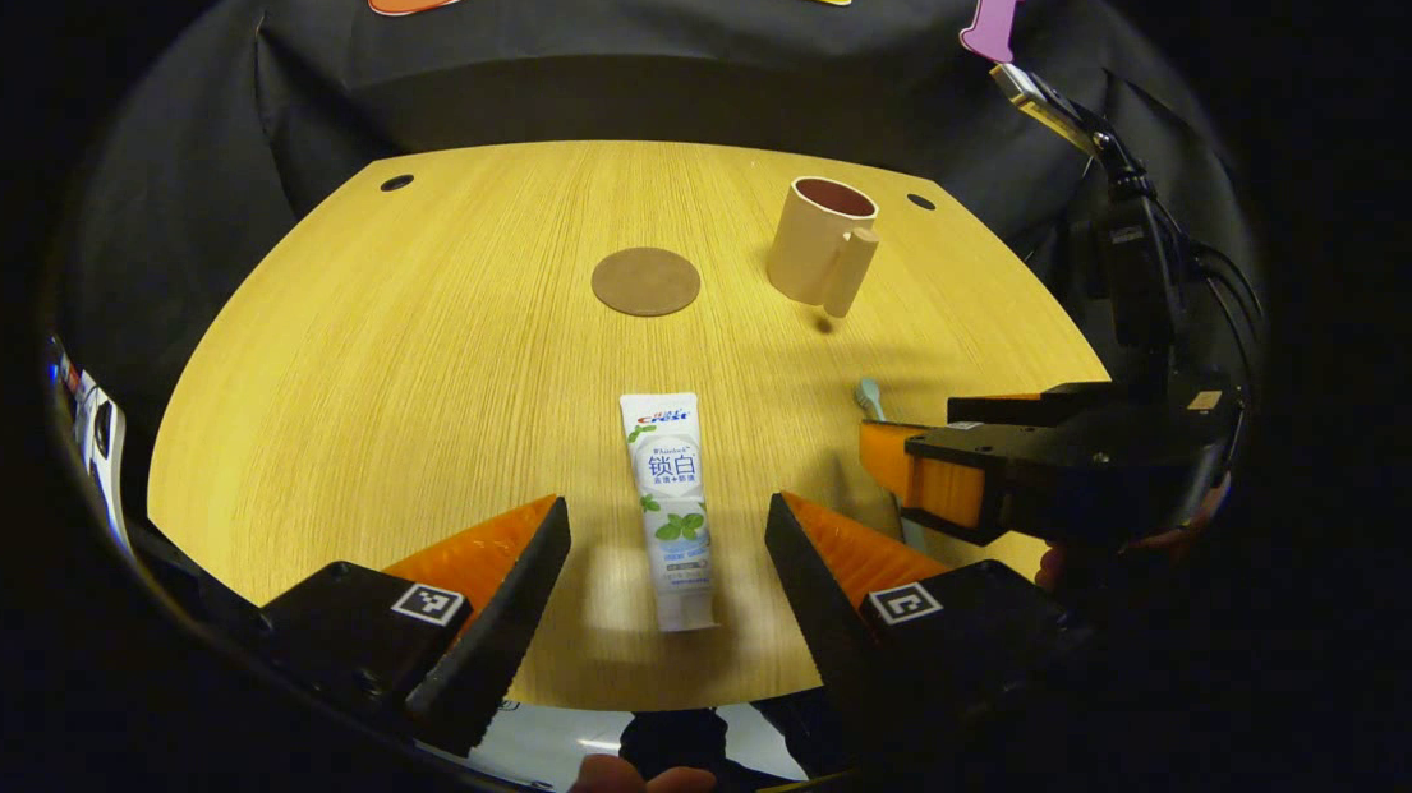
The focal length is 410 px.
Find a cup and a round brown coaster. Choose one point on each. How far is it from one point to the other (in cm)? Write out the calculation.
Cup: at (822, 240), depth ~ 28.3 cm
Round brown coaster: at (645, 281), depth ~ 32.9 cm
Difference in the image plane ~ 13.7 cm
Depth difference = 32.9 - 28.3 = 4.6 cm
Total distance = sqrt(difference in the image plane**2 + depth difference**2) = sqrt(13.7**2 + 4.6**2) = 14.5 cm
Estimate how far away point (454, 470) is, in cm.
20.3
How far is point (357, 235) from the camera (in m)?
0.348
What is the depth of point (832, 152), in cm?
60.7
